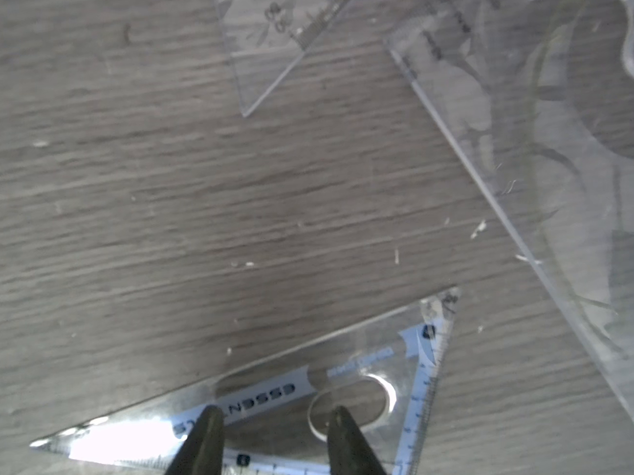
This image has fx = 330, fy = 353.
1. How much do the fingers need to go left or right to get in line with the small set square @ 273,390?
0.4 cm to the left.
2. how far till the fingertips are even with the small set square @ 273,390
About 0.7 cm.
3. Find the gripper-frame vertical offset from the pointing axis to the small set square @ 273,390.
0.4 cm up.
